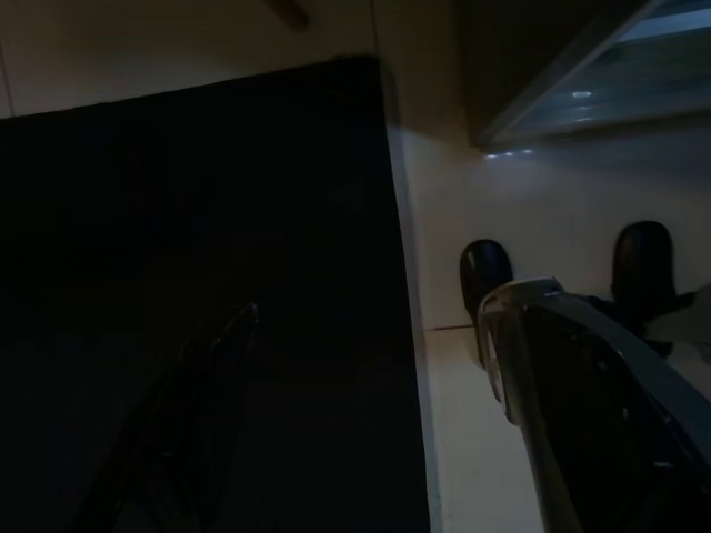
Question: Please compare point [557, 322] and point [428, 430] and say which is nearer to the camera.
(1) point [557, 322]
(2) point [428, 430]
Answer: 1

Question: Report the depth value at point [657, 458].
(1) 0.02m
(2) 0.12m
(3) 0.06m
(4) 0.03m
Answer: 3

Question: What is the range offset of point [397, 393] behind point [242, 342]?
(1) 0.51m
(2) 0.25m
(3) 0.36m
Answer: 1

Question: Estimate, in the real 3D scene, the distance from point [657, 458] to point [416, 472].
(1) 0.62m
(2) 0.29m
Answer: 1

